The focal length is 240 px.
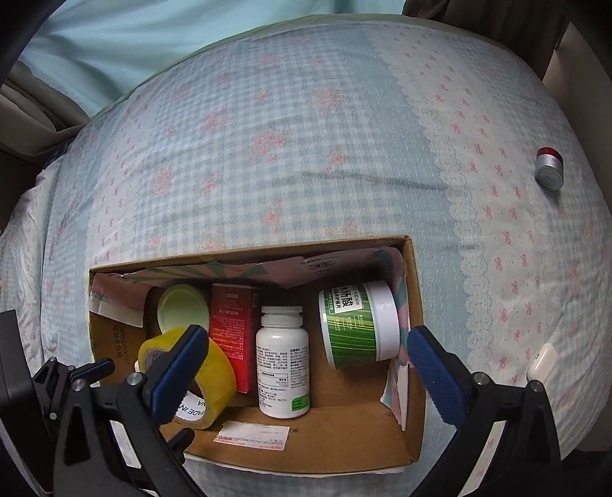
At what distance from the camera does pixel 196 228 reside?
0.860ft

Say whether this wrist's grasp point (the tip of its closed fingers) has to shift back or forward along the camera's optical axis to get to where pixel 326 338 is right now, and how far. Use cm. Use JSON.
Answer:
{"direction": "forward", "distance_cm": 3.0}

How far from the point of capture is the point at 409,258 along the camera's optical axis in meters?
0.131

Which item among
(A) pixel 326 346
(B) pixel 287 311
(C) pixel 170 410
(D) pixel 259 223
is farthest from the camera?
(D) pixel 259 223

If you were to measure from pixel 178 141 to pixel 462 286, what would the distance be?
434 millimetres

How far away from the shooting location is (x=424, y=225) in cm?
22.3

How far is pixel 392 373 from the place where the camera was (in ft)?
0.580

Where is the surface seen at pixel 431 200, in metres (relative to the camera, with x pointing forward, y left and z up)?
(0.224, -0.137, 0.068)

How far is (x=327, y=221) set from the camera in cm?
23.9

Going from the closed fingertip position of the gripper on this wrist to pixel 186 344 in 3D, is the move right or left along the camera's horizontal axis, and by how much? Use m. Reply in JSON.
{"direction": "left", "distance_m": 0.054}

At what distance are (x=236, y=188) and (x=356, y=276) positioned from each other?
0.170 metres

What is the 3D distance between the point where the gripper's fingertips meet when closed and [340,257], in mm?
54

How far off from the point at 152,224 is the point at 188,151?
11.8 centimetres

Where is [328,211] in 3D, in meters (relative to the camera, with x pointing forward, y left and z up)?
(0.240, -0.024, 0.053)

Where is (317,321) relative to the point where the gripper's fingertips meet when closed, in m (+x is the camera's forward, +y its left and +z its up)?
(0.093, -0.010, -0.021)

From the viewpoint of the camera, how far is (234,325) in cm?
20.1

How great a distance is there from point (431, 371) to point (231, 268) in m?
0.144

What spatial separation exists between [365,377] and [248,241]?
0.617ft

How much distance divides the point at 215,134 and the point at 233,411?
348mm

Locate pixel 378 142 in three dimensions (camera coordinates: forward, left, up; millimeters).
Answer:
(240, -85, 141)

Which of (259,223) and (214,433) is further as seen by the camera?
(259,223)

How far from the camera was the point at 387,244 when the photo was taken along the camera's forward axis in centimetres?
13.9

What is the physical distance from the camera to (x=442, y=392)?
0.231 ft

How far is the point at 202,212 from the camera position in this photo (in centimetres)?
26.3

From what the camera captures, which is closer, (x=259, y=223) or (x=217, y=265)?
(x=217, y=265)

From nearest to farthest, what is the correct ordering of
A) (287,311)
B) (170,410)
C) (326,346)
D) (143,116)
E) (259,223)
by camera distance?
(170,410) < (326,346) < (287,311) < (259,223) < (143,116)

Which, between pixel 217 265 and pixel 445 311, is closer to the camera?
pixel 217 265
